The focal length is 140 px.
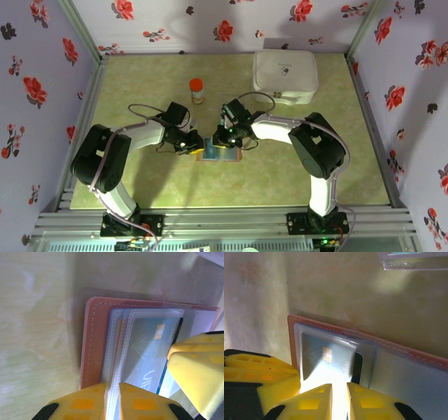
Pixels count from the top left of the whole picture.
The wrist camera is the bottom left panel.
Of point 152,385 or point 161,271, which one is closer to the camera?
point 161,271

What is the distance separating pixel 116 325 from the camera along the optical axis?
0.250 ft

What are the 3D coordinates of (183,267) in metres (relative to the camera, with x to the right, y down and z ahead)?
(0.053, -0.051, 0.105)

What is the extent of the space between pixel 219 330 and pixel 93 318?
0.214 metres

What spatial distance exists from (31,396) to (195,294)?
0.490 feet

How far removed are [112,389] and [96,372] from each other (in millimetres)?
18

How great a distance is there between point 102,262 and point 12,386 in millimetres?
74

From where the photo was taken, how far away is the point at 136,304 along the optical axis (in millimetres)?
86

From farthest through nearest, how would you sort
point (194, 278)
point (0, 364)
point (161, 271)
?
point (194, 278) > point (161, 271) > point (0, 364)

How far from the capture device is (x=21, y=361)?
0.065 meters

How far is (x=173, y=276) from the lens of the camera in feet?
0.336

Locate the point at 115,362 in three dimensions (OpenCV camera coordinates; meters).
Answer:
(0.002, 0.016, 0.085)

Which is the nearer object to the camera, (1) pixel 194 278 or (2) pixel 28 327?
(2) pixel 28 327

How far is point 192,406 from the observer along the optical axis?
0.928 feet

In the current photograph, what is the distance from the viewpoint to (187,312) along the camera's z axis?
11.0 centimetres

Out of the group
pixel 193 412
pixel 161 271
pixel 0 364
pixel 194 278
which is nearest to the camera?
pixel 0 364

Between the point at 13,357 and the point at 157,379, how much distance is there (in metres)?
0.105

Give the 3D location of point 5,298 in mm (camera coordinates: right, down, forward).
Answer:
(-41, -14, 53)

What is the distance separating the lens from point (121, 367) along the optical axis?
8.9 cm

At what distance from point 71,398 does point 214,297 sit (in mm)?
175

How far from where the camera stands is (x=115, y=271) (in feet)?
0.247

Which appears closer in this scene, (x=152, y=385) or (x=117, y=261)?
(x=117, y=261)

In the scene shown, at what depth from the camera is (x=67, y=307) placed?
0.223 feet
